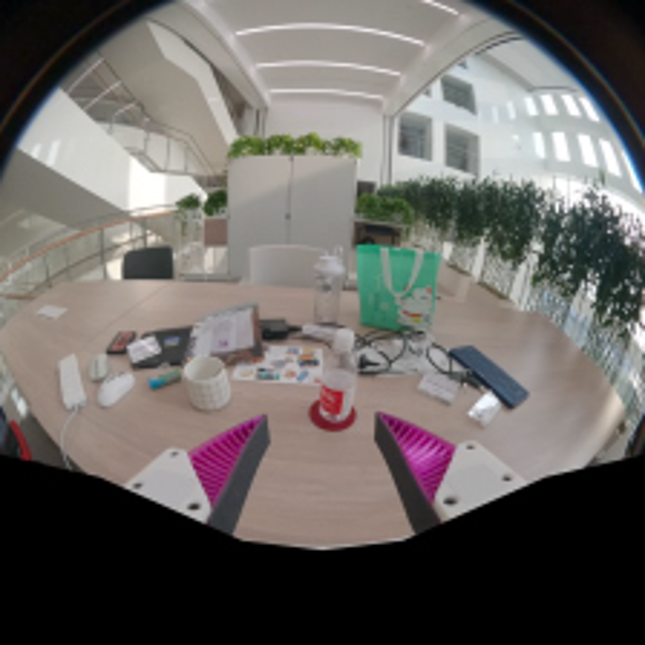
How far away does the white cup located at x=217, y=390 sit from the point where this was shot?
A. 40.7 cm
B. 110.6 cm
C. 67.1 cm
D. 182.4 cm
A
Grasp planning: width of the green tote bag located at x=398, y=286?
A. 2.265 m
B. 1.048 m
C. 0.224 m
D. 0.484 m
C
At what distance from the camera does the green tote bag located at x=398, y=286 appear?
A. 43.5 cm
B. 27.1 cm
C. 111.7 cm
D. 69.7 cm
D
